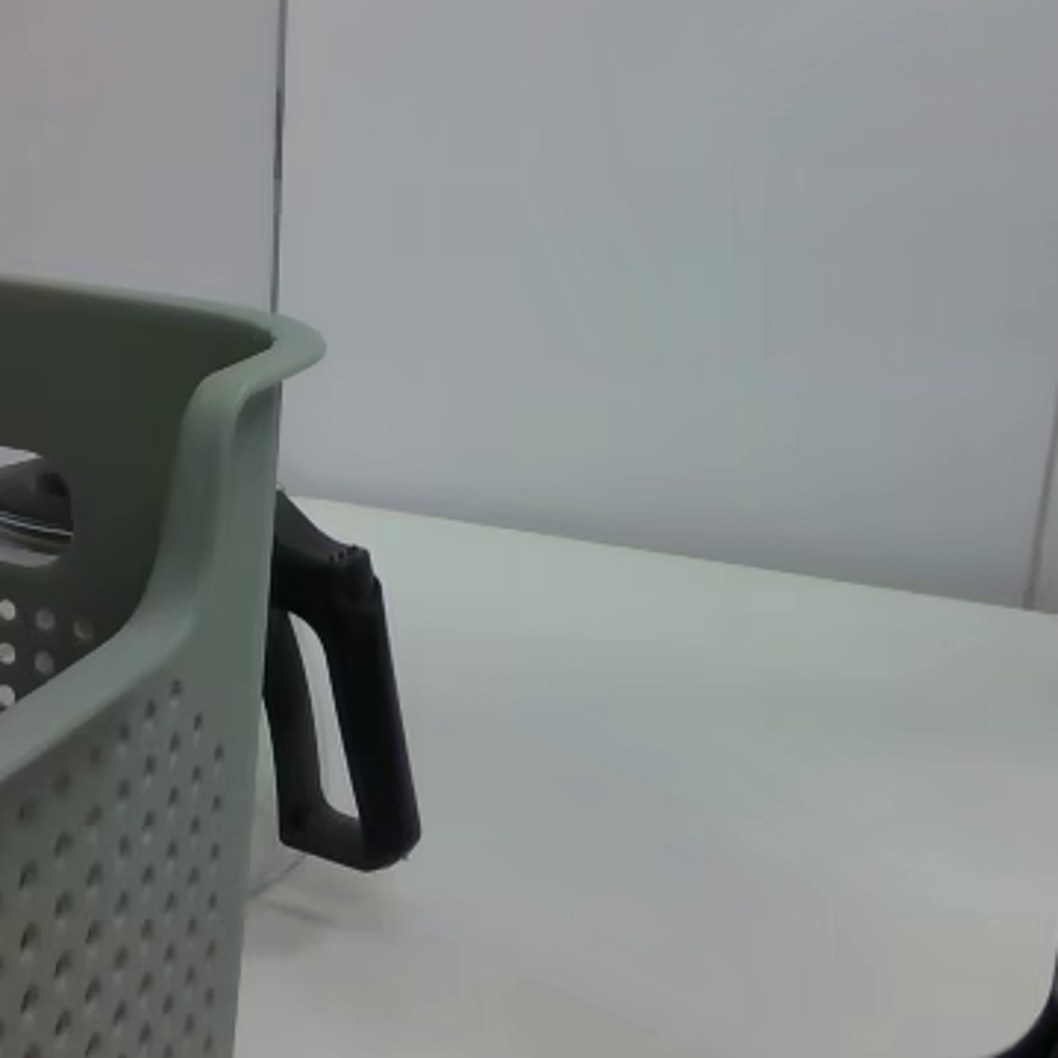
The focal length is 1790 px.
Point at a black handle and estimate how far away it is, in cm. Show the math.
Location: (324, 583)
Edge pixels: (315, 526), (354, 868)
Apparent size = √((354 - 315)² + (868 - 526)²) = 344 px
True size ≈ 9.7 cm
Depth = focal length × true size / apparent size = 1790 × 9.7 / 344 = 50.5 cm
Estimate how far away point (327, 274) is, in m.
0.90
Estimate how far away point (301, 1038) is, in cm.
46.0
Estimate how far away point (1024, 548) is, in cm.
84.9
